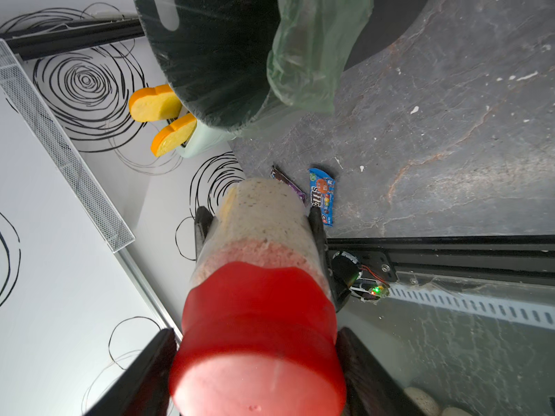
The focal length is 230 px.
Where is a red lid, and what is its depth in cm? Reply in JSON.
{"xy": [256, 363], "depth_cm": 6.8}
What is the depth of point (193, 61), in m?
0.258
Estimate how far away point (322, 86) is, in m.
0.148
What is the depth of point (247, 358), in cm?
6.8
